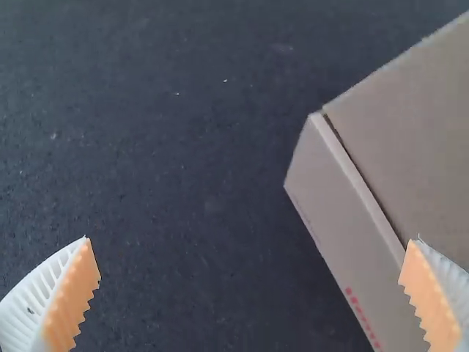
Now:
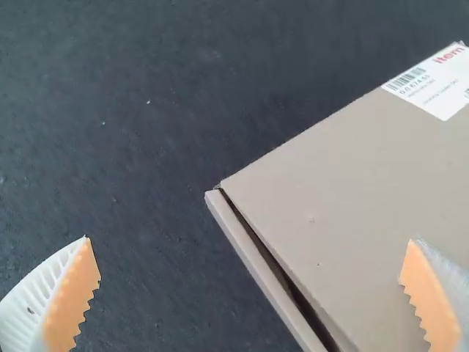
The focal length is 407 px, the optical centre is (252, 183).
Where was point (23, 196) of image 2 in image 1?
[76, 155]
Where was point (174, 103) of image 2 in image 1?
[250, 85]
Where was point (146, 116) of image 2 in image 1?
[221, 93]
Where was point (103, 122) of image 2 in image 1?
[177, 93]
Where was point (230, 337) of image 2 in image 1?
[293, 322]
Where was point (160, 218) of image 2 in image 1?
[230, 189]
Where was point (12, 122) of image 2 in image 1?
[75, 85]
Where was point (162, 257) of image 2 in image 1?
[227, 229]
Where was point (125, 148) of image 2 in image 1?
[198, 119]
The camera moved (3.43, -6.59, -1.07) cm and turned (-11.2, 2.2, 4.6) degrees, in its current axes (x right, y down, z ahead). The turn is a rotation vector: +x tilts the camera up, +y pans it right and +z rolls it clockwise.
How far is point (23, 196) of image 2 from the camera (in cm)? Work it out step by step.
Same point in image 1: (76, 155)
Lens distortion: too large to triangulate
Depth ≈ 24.7 cm
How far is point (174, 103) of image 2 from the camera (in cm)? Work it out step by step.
Same point in image 1: (250, 85)
Lens distortion: small
Without the rotation = (250, 85) rotated by (11.2, -2.2, -4.6) degrees = (222, -3)
Disparity in y = -3 - 103 = -106 px
Pixels from centre = -3 - 183 = -186 px
Depth = (focal length * move down - pixels from centre * move ahead) / disparity = (407 * (-6.59) - (-186) * (-1.07)) / (-106) = (-2682.13 - 199.02) / (-106) = -2881.15 / (-106) = 27.2 cm
